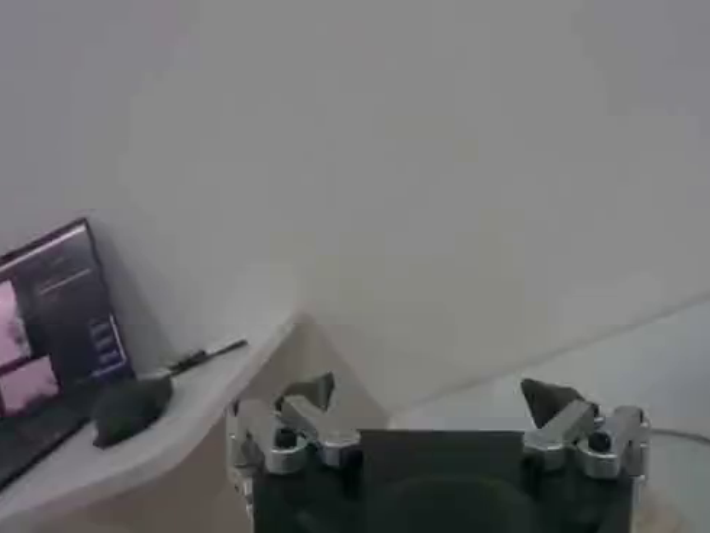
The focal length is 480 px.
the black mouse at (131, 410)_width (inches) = 3.1
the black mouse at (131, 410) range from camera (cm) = 44.0
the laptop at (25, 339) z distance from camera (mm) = 699
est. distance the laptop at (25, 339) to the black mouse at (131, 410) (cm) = 40.2
